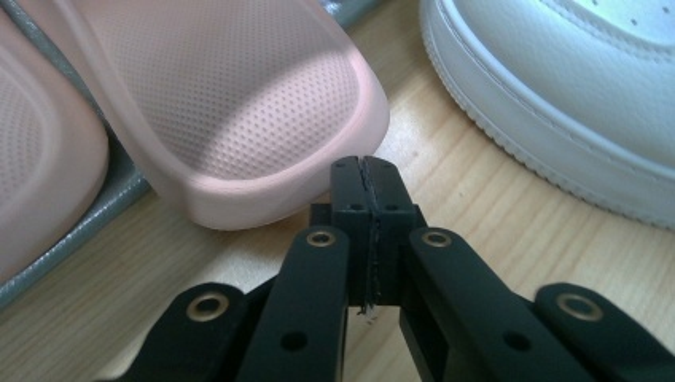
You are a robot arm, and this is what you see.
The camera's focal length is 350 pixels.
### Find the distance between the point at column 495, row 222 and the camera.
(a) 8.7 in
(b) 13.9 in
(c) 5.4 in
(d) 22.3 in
(c) 5.4 in

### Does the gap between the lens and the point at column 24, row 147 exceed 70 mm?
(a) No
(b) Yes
(b) Yes

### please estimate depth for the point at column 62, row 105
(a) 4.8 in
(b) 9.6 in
(a) 4.8 in

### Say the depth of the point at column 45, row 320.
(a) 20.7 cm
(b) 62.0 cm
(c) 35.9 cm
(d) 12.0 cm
(d) 12.0 cm

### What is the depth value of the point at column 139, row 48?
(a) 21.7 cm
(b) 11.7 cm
(b) 11.7 cm

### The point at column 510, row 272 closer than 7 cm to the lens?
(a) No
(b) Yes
(a) No

